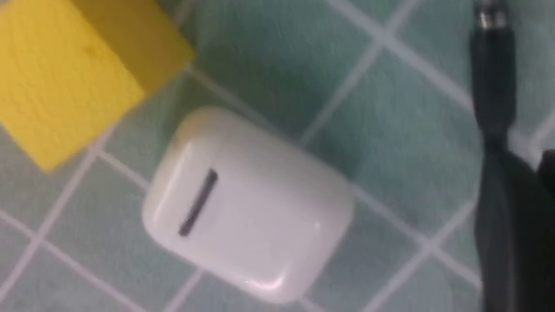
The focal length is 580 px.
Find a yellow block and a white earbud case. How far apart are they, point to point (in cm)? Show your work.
Yellow block: at (82, 54), depth ~ 15.5 cm
White earbud case: at (247, 201), depth ~ 17.1 cm
Gap in the image plane ~ 5.9 cm
Depth gap = 17.1 - 15.5 = 1.6 cm
Distance = sqrt(gap in the image plane**2 + depth gap**2) = sqrt(5.9**2 + 1.6**2) = 6.1 cm
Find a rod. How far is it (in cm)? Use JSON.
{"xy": [491, 70], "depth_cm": 17.1}
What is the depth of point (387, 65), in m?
0.182
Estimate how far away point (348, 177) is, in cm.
19.4
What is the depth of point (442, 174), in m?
0.194
